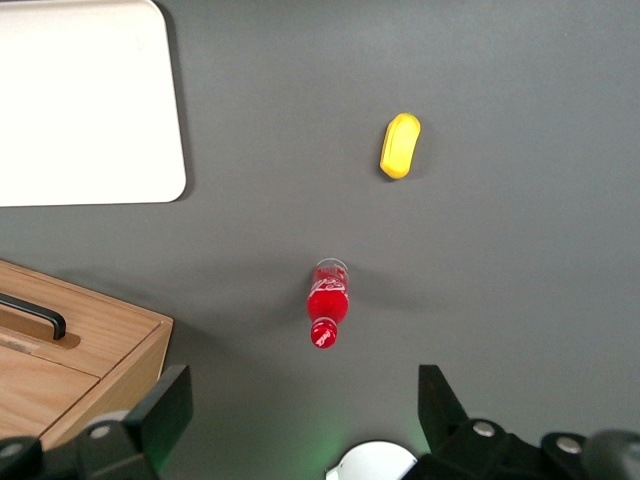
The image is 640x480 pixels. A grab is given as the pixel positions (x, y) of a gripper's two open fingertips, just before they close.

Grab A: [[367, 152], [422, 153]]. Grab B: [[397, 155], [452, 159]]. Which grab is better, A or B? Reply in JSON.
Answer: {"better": "A", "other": "finger_hits_object"}

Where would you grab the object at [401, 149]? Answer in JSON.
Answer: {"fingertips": [[376, 141], [417, 150]]}

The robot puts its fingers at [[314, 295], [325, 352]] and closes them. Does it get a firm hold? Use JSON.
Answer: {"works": true}

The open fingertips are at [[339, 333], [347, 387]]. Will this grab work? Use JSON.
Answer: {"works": false, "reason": "finger_hits_object"}

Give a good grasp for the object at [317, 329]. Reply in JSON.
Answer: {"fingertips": [[303, 322], [346, 326]]}

